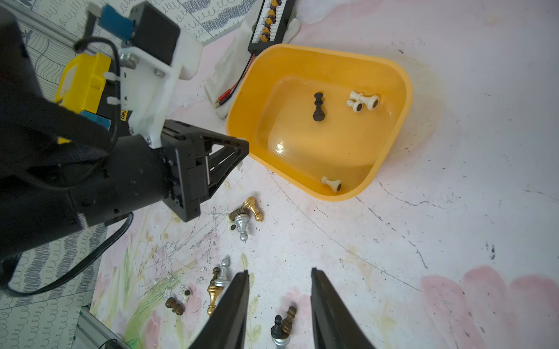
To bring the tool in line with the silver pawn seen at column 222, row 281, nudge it left.
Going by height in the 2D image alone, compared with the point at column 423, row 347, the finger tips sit higher.
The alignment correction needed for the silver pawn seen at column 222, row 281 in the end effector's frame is 0.091m left and 0.209m down.
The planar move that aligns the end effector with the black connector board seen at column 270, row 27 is 0.014m left and 0.150m up.
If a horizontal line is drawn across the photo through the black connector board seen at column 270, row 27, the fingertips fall below it.
